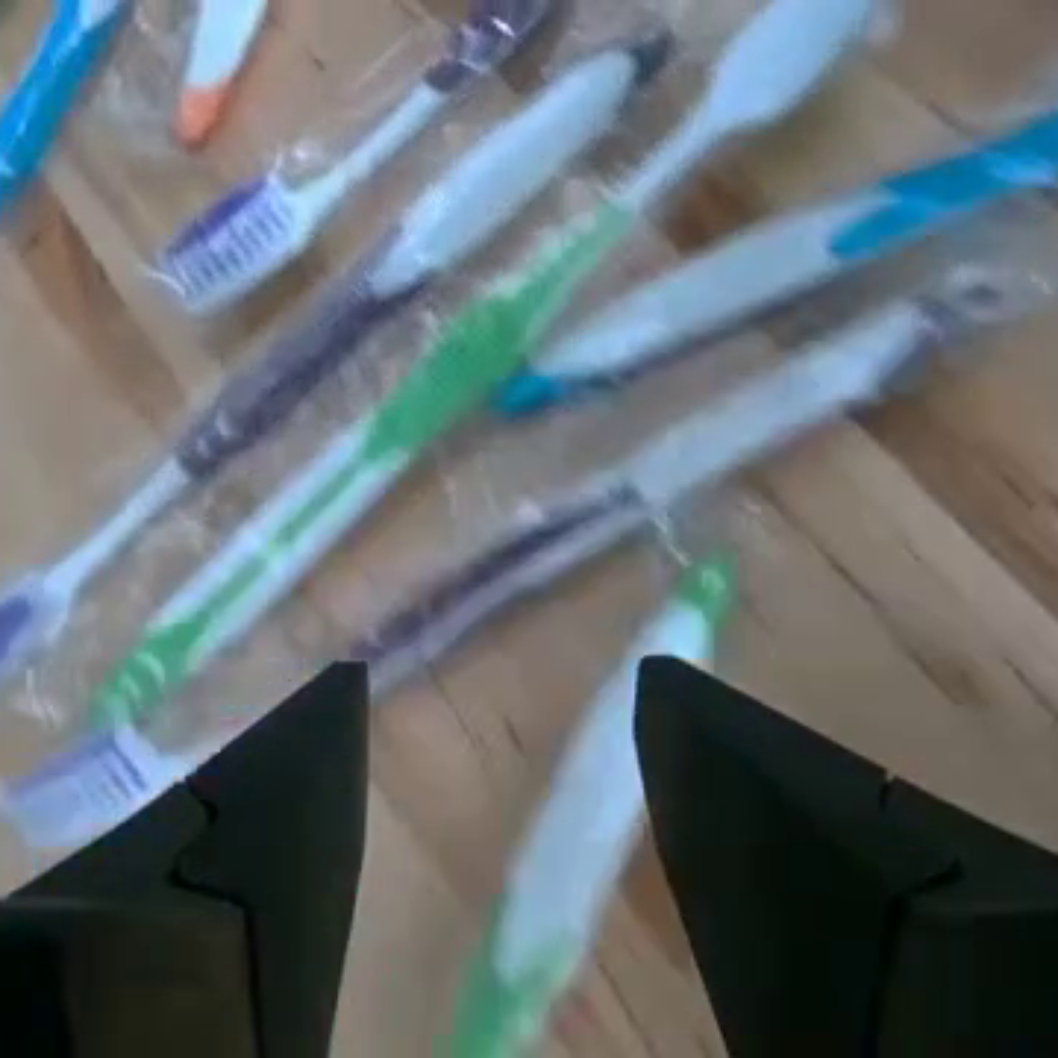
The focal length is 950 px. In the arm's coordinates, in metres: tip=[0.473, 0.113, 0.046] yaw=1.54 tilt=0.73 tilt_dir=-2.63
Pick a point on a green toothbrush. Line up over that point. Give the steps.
Green toothbrush: at (562, 809)
Spot straight below the gripper: (612, 710)
Offset right in the picture ≈ -0.008 m
Offset up in the picture ≈ -0.014 m
Picture right, in the arm's axes = (cos(yaw), sin(yaw)) = (cos(1.54), sin(1.54)) = (0.031, 1.000)
Picture up, in the arm's axes = (-sin(yaw), cos(yaw)) = (-1.000, 0.031)
Move = offset right * picture right + offset up * picture up = -0.008 * (0.031, 1.000) + (-0.014) * (-1.000, 0.031) = (0.014, -0.008) m
Goal = tip + move = (0.473, 0.113) + (0.014, -0.008) = (0.487, 0.105) m
Distance to move = sqrt(0.014^2 + (-0.008)^2) = 0.016 m
Lined up to begin with (within 0.02 m)? 0.016 < 0.02, so yes
